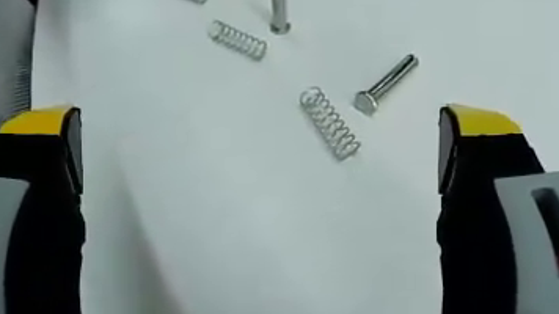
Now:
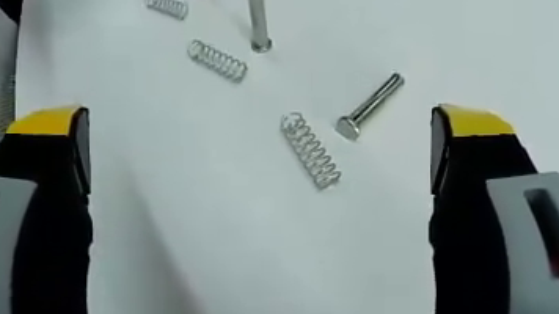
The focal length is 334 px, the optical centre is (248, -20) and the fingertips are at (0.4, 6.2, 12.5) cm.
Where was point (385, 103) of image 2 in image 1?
[401, 80]
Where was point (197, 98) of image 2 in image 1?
[217, 74]
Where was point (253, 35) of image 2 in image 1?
[272, 18]
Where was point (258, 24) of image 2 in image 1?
[278, 7]
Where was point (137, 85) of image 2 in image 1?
[157, 63]
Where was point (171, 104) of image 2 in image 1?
[192, 80]
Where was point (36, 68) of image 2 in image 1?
[53, 48]
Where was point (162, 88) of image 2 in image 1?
[183, 66]
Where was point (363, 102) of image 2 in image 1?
[380, 80]
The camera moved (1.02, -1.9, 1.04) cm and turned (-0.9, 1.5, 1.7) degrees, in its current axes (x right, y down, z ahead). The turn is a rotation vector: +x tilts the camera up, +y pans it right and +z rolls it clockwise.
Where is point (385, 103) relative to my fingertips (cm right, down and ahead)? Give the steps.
In image 1: (401, 80)
Lens distortion: noticeable, but triangulation still works here
Corrected for the turn = (401, 80) rotated by (0.9, -1.5, -1.7) degrees = (393, 69)
Shift in y = 69 - 103 = -34 px
Pixels from centre = 69 - (-20) = 89 px
Depth = (focal length · move down - pixels from centre · move ahead) / shift = (334 · (-1.9) - 89 · 1.04) / (-34) = (-634.6 - 92.56) / (-34) = -727.16 / (-34) = 21.4 cm
Right of the camera ≈ 9.8 cm
Down from the camera ≈ 8.8 cm
Offset = (right, down, depth) - fingertips = (9.8, 8.8, 21.4) - (0.4, 6.2, 12.5) = (9.4, 2.6, 8.9) cm
If I closed now, would that point be between the fingertips? no
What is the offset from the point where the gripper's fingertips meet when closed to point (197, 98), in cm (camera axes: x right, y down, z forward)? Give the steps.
In image 1: (217, 74)
Lens distortion: too large to triangulate
Depth ≈ 23.4 cm
Right of the camera ≈ -3.8 cm
Down from the camera ≈ 8.7 cm
Offset = (right, down, depth) - fingertips = (-3.8, 8.7, 23.4) - (0.4, 6.2, 12.5) = (-4.2, 2.5, 10.9) cm
If I closed now, would that point be between the fingertips? no
